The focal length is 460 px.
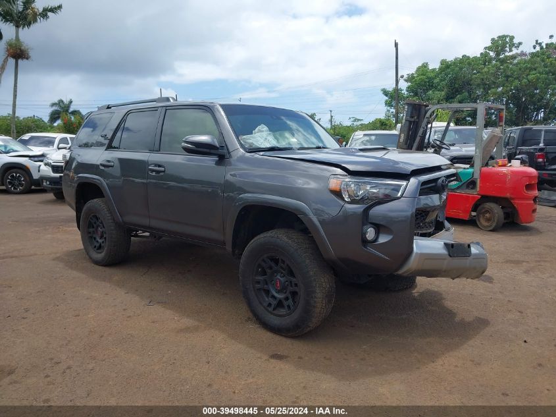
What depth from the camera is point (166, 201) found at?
4566 mm

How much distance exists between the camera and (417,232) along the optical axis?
12.2 ft

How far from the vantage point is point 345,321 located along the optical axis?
13.3 ft

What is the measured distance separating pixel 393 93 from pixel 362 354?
30818 mm

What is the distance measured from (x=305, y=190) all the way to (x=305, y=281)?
2.26 ft

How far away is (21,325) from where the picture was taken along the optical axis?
3.88 m

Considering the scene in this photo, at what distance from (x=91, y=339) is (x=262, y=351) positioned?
54.0 inches

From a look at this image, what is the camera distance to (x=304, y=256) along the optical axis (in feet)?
11.4

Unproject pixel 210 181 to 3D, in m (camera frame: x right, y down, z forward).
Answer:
(-0.61, -0.24, 4.14)

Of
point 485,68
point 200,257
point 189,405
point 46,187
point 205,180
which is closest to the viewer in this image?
point 189,405

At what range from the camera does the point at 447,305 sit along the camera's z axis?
448cm

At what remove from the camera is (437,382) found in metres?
3.05

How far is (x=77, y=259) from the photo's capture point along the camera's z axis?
5.94 m

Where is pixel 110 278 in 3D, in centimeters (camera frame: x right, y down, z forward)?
(-190, 79, 518)

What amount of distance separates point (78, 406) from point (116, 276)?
2.62 meters

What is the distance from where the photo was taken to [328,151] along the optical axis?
4195 mm

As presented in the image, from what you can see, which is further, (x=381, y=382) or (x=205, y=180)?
(x=205, y=180)

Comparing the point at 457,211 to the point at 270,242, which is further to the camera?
the point at 457,211

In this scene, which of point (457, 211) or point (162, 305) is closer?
point (162, 305)

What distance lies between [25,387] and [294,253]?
2.01m

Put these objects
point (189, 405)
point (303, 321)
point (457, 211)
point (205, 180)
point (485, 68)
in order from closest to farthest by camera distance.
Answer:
point (189, 405) → point (303, 321) → point (205, 180) → point (457, 211) → point (485, 68)

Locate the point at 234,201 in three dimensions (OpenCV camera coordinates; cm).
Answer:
(-37, -6, 391)

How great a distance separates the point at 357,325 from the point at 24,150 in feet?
41.5
